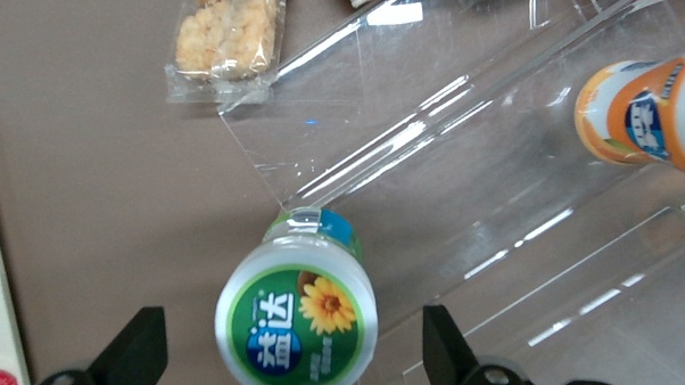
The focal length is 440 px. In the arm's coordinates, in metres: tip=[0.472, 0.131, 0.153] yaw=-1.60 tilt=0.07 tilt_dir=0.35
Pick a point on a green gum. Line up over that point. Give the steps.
Green gum: at (295, 320)
Where the gripper would land: (298, 310)
Offset right in the picture ≈ 0.001 m
Offset up in the picture ≈ 0.001 m
Picture right, in the arm's axes = (cos(yaw), sin(yaw)) = (cos(-1.60), sin(-1.60)) = (-0.029, -1.000)
Picture up, in the arm's axes = (-sin(yaw), cos(yaw)) = (1.000, -0.029)
Move = offset right · picture right + offset up · picture up = 0.001 · (-0.029, -1.000) + 0.001 · (1.000, -0.029) = (0.001, -0.001) m
New position = tip + move = (0.472, 0.131) + (0.001, -0.001) = (0.473, 0.130) m
Length of the move = √(0.001² + (-0.001)²) = 0.001 m
Lined up to begin with (within 0.02 m)? 0.001 < 0.02, so yes
